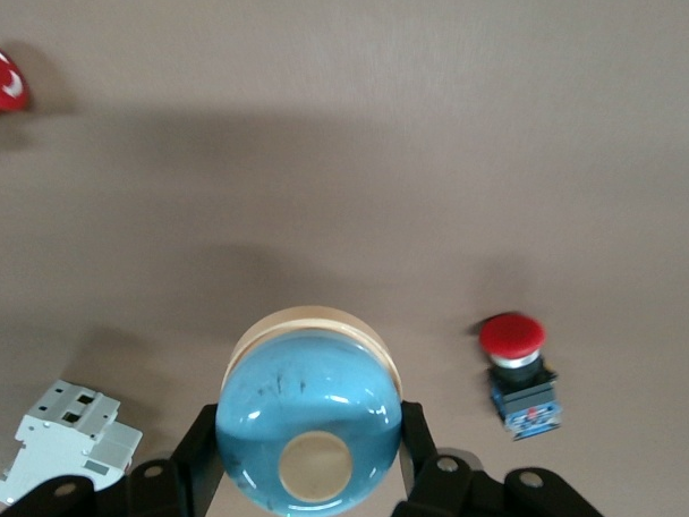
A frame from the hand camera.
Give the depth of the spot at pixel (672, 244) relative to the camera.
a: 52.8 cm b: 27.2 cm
b
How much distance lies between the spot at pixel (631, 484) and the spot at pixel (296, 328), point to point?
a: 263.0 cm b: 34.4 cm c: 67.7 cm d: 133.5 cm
b
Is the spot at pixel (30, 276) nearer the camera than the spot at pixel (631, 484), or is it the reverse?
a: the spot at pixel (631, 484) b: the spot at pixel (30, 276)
b
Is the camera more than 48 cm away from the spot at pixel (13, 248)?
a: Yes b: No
b
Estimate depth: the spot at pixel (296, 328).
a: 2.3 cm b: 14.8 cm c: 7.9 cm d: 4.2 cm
b
